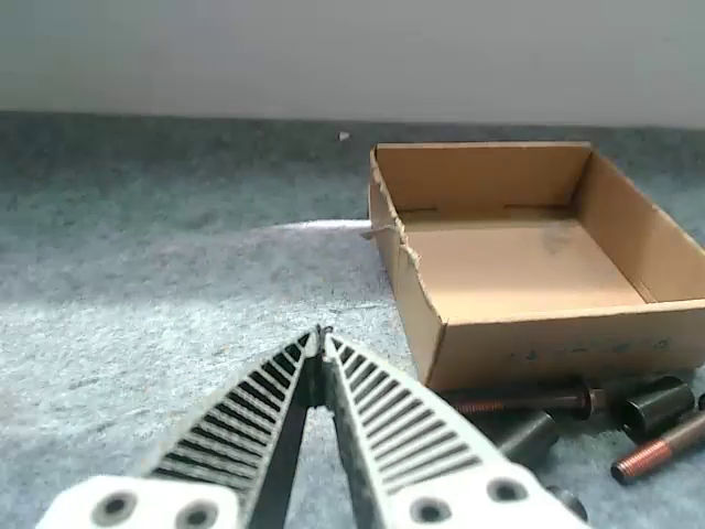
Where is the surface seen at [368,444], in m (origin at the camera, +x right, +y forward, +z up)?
(0.003, 0.091, -0.033)

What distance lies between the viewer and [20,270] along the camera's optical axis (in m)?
0.282

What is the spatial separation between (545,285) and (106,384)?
0.242m

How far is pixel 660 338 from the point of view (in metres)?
0.231

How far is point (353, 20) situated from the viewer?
0.396 m

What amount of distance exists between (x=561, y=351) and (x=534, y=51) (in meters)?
0.306

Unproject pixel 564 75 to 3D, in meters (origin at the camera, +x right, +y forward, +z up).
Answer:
(0.188, 0.444, 0.167)

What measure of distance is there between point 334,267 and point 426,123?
0.220m

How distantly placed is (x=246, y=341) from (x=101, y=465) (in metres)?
0.082

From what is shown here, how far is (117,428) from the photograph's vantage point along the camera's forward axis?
21.4 centimetres

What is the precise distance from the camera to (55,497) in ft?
0.624

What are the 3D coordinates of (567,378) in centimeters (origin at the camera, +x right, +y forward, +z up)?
(10.2, 23.7, -5.4)

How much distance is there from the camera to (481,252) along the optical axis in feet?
1.037

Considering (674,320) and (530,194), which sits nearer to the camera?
(674,320)

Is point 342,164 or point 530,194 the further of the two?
point 342,164

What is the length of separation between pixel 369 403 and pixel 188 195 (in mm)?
283

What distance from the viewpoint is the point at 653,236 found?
28.8 centimetres

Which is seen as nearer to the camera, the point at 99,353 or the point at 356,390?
the point at 356,390

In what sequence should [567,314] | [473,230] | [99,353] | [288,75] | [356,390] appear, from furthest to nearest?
[288,75], [473,230], [99,353], [567,314], [356,390]

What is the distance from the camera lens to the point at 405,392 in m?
0.104

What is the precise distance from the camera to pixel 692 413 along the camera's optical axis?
230mm

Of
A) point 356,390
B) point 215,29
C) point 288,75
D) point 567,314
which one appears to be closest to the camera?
point 356,390

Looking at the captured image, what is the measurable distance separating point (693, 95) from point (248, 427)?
0.540 metres
